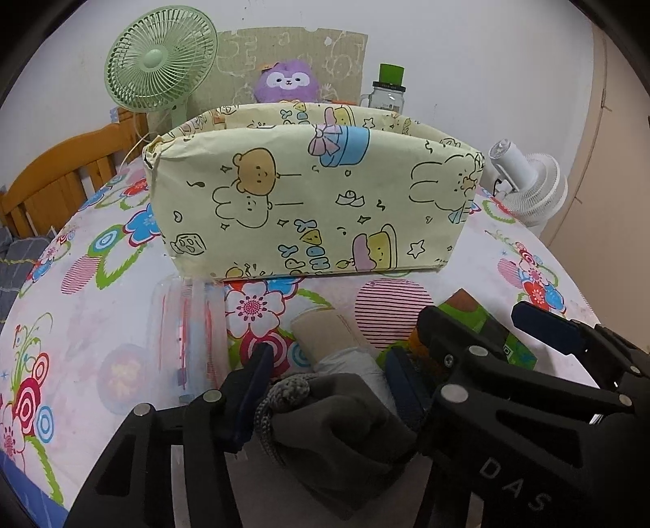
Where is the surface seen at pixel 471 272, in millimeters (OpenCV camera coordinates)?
(122, -9, 188)

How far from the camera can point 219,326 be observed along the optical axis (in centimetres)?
13.3

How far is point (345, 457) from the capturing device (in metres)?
0.06

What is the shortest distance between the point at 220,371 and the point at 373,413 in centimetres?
8.1

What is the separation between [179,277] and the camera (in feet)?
0.51

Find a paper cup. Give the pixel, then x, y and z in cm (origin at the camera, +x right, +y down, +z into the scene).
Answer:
(325, 329), at (-0.1, 2.4, 12.9)

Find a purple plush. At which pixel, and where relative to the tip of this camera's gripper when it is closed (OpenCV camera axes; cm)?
[287, 81], offset (-8.3, -45.0, 25.4)

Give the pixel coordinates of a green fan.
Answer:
[161, 61]

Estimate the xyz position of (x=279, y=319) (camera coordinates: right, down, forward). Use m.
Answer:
(-0.028, 0.021, 0.144)

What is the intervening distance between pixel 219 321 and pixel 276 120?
0.639 feet

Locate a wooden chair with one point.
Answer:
(61,171)

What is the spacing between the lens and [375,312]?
153mm

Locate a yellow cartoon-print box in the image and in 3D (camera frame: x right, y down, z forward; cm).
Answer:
[313, 195], at (-0.7, -4.4, 11.9)

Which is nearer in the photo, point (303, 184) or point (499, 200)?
point (303, 184)

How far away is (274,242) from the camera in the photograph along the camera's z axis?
0.452ft

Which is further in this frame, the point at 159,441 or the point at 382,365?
the point at 382,365

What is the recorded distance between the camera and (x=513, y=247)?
0.23 m

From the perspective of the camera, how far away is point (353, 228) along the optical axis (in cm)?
13.9

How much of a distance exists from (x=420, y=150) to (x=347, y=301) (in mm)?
99

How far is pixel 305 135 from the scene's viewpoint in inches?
3.77

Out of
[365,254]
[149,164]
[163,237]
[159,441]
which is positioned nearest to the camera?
[159,441]

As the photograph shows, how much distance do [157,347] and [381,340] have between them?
13.4 centimetres

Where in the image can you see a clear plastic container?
(191, 325)
